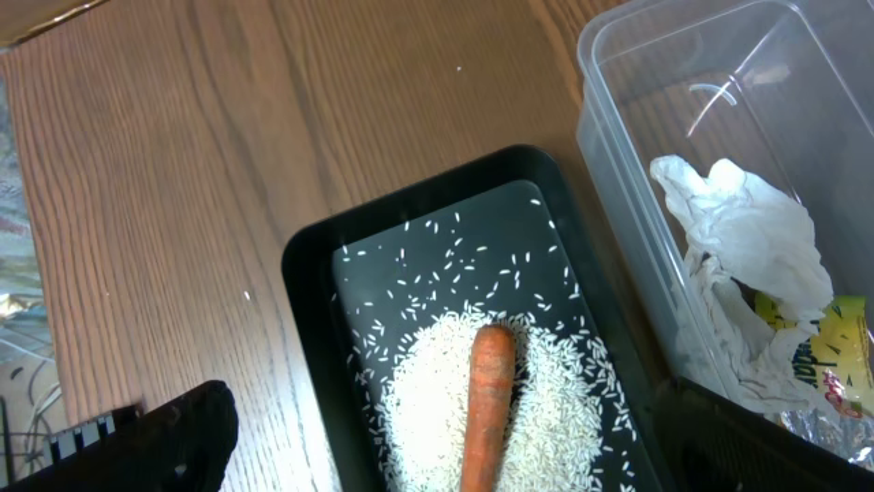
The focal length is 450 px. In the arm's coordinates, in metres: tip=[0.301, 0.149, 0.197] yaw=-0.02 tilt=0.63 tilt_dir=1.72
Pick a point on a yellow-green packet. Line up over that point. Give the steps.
Yellow-green packet: pixel (833, 343)
Going straight down, the gripper lands at: (474, 350)
Error right in the image ≈ 0.208 m
Error up in the image ≈ 0.006 m
Image right, in the arm's axes = (cos(yaw), sin(yaw)) = (cos(-0.02), sin(-0.02)) = (1.000, -0.020)
Image up, in the arm's axes = (-sin(yaw), cos(yaw)) = (0.020, 1.000)
Move = error right * image right + error up * image up = 0.208 * (1.000, -0.020) + 0.006 * (0.020, 1.000) = (0.208, 0.002) m
New position = tip + move = (0.301, 0.149) + (0.208, 0.002) = (0.509, 0.151) m
Distance to move = sqrt(0.208^2 + 0.002^2) = 0.208 m
Already lined up (within 0.02 m)? 0.208 >= 0.02, so no
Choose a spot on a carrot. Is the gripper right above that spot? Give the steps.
Carrot: pixel (485, 412)
Going straight down, the gripper lands at: (474, 350)
Error right in the image ≈ 0.006 m
Error up in the image ≈ -0.037 m
Image right, in the arm's axes = (cos(yaw), sin(yaw)) = (cos(-0.02), sin(-0.02)) = (1.000, -0.020)
Image up, in the arm's axes = (-sin(yaw), cos(yaw)) = (0.020, 1.000)
Move = error right * image right + error up * image up = 0.006 * (1.000, -0.020) + (-0.037) * (0.020, 1.000) = (0.005, -0.037) m
New position = tip + move = (0.301, 0.149) + (0.005, -0.037) = (0.306, 0.112) m
Distance to move = sqrt(0.005^2 + (-0.037)^2) = 0.037 m
Lined up (within 0.02 m)? 0.037 >= 0.02, so no
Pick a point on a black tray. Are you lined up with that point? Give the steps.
Black tray: pixel (307, 260)
Going straight down, the gripper lands at: (474, 350)
Error right in the image ≈ -0.114 m
Error up in the image ≈ 0.058 m
Image right, in the arm's axes = (cos(yaw), sin(yaw)) = (cos(-0.02), sin(-0.02)) = (1.000, -0.020)
Image up, in the arm's axes = (-sin(yaw), cos(yaw)) = (0.020, 1.000)
Move = error right * image right + error up * image up = -0.114 * (1.000, -0.020) + 0.058 * (0.020, 1.000) = (-0.113, 0.060) m
New position = tip + move = (0.301, 0.149) + (-0.113, 0.060) = (0.188, 0.209) m
Distance to move = sqrt((-0.113)^2 + 0.060^2) = 0.128 m
Lined up (within 0.02 m)? 0.128 >= 0.02, so no
